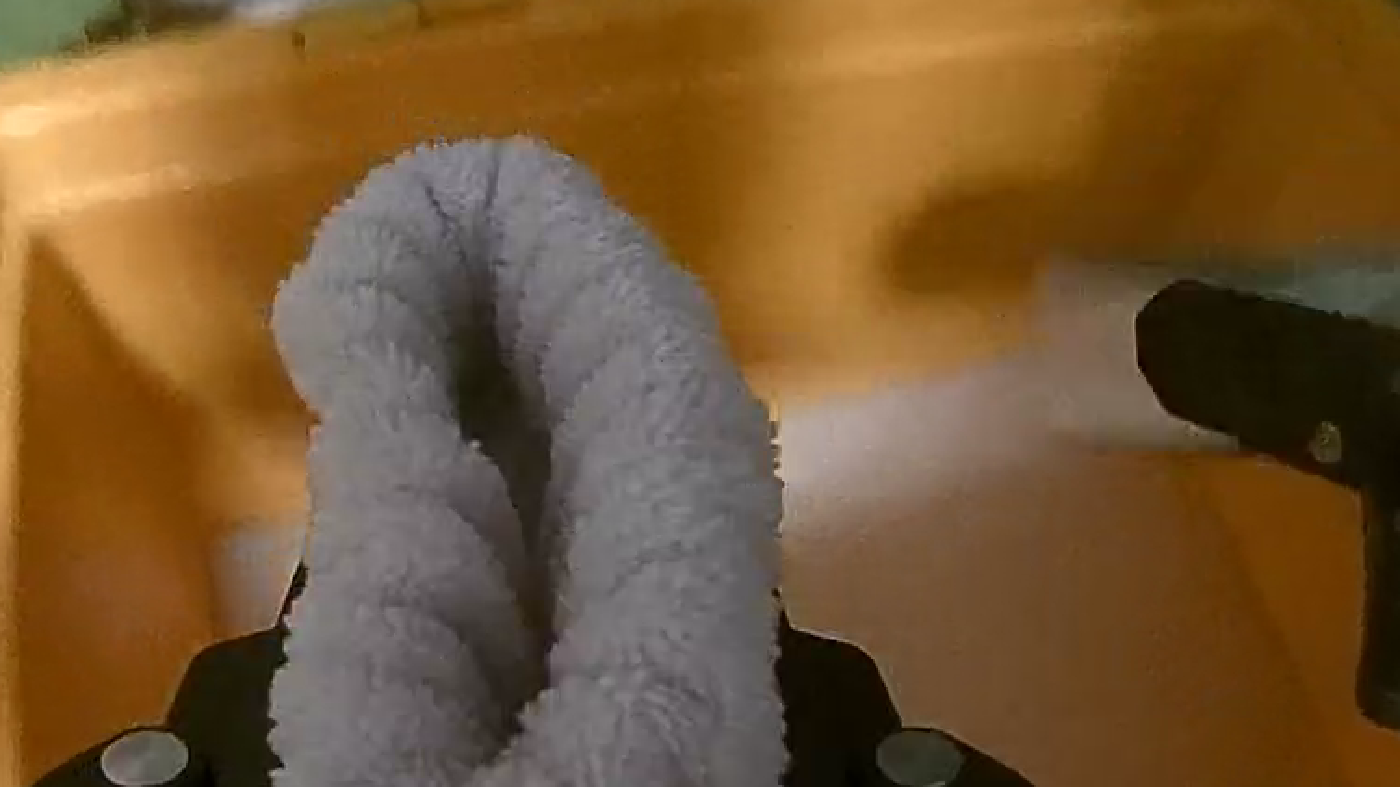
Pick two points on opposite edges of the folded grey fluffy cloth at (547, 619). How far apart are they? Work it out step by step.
Actual size ≈ 3.8 cm
Edges: (288, 617), (778, 621)
Size in the image = sqrt((778 - 288)^2 + (621 - 617)^2) = 490 px
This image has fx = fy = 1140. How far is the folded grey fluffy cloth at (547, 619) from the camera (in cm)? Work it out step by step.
Distance from the camera = focal length * actual size / size in the image = 1140 * 3.8 / 490 = 8.8 cm
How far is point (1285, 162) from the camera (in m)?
0.22
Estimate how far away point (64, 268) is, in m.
0.19
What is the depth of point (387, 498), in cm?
9.0
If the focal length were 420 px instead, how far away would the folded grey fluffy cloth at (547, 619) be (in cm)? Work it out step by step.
Distance from the camera = focal length * actual size / size in the image = 420 * 3.8 / 490 = 3.3 cm
